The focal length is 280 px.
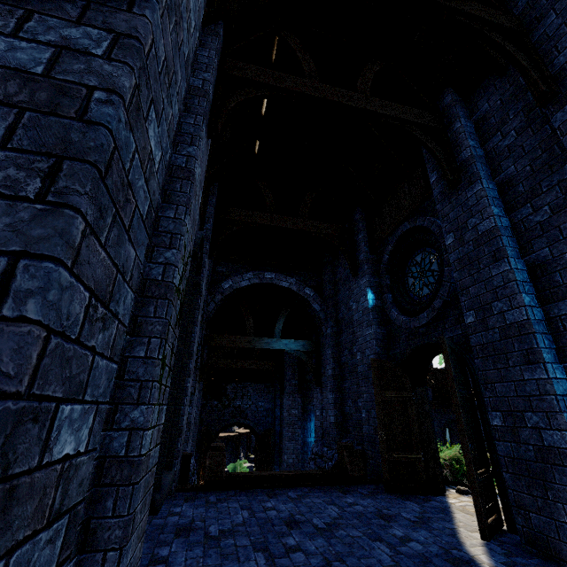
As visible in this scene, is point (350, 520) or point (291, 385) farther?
point (291, 385)

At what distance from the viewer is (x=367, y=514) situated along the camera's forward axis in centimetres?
454

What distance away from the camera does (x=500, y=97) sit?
481 centimetres

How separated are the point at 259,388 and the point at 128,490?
1684 cm

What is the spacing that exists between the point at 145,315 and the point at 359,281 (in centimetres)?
686

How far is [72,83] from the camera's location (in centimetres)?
108

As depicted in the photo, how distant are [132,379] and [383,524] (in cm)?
421

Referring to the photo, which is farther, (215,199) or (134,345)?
(215,199)

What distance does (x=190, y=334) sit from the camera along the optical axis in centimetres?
553

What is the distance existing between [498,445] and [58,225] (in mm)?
5358

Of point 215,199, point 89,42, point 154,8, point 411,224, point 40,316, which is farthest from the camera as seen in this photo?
point 215,199

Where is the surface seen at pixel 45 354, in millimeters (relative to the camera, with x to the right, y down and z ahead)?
(-682, 205, 813)

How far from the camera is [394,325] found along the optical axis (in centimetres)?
719

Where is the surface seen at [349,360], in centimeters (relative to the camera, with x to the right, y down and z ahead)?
(214, 248, 918)

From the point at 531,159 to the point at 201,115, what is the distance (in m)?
4.80

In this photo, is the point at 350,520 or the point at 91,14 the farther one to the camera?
the point at 350,520

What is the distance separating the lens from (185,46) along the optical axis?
2.16 meters

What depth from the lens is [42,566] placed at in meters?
0.93

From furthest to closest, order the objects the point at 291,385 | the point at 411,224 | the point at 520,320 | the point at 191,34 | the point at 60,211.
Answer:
the point at 291,385 > the point at 411,224 > the point at 520,320 > the point at 191,34 > the point at 60,211

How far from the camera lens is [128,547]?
2094 mm

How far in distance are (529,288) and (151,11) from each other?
16.5 feet

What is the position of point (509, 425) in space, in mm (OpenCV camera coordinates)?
(3042, 1911, 3811)

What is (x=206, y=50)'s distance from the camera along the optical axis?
435 centimetres
